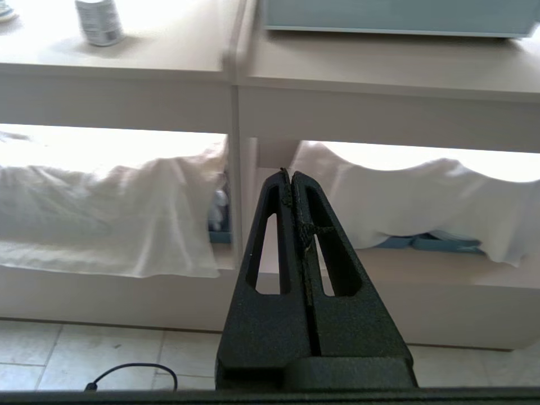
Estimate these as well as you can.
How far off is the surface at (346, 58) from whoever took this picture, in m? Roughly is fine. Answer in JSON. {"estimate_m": 0.49}
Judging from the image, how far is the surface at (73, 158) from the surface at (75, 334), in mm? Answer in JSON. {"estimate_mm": 623}
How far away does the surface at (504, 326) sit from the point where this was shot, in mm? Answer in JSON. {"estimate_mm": 1012}
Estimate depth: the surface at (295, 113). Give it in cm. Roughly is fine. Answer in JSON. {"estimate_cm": 50}
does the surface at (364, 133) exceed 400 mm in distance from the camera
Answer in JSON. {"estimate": true}
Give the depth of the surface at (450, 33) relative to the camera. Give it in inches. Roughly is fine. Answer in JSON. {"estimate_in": 20}
